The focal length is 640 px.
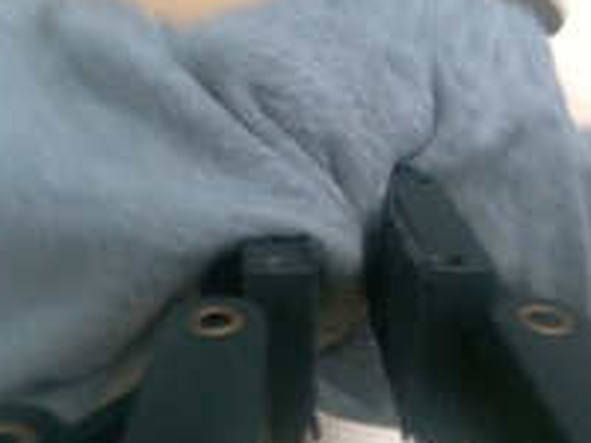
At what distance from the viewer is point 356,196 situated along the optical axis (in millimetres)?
112

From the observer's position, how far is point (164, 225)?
101 mm

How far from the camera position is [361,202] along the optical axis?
11.1cm

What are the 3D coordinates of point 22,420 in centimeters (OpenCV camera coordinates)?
(-2.7, 2.0, 6.4)

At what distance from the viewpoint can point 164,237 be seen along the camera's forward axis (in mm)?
101

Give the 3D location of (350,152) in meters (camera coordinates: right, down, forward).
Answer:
(0.010, -0.013, 0.115)

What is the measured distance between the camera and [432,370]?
0.08 m

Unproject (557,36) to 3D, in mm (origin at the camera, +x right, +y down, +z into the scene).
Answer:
(153, -108, 372)

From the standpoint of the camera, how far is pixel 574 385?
0.210 ft

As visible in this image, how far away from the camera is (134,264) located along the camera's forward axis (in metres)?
0.10

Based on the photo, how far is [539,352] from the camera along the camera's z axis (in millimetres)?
69

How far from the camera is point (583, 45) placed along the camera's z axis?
1.215 ft
